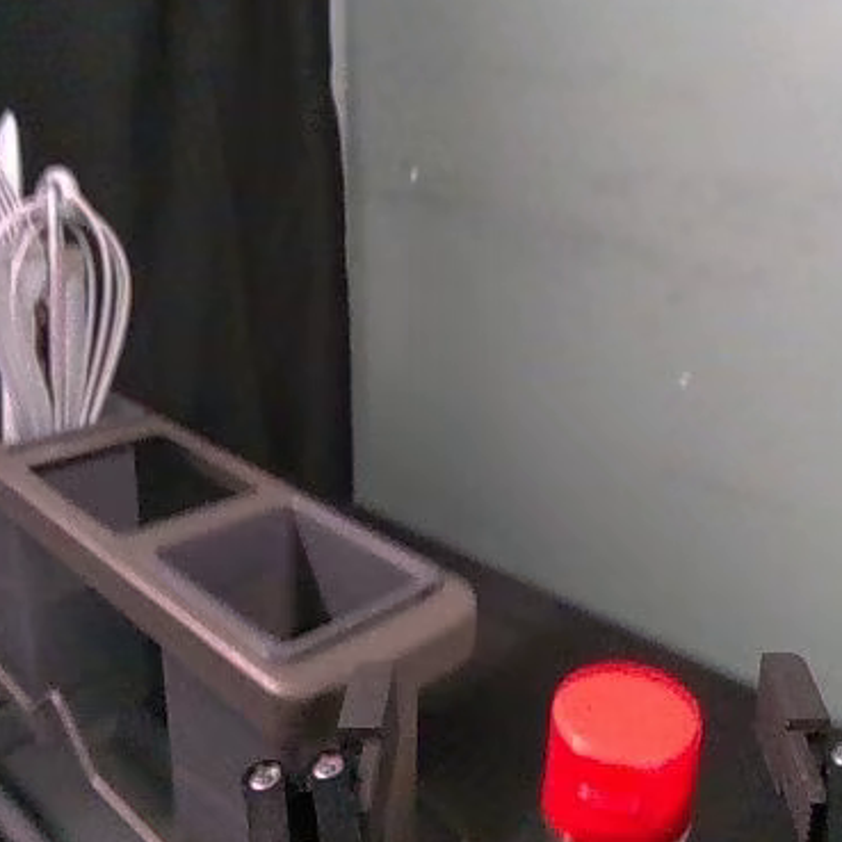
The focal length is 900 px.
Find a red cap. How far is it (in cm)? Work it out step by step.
Location: (624, 758)
Edges: (546, 752), (698, 771)
Size in pixels = √((698 - 546)² + (771 - 752)²) = 153 px
Real size ≈ 2.8 cm
Depth = focal length · real size / size in pixels = 900 · 2.8 / 153 = 16.5 cm
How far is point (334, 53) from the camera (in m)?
0.934
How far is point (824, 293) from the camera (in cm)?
69.5
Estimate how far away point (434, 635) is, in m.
0.212
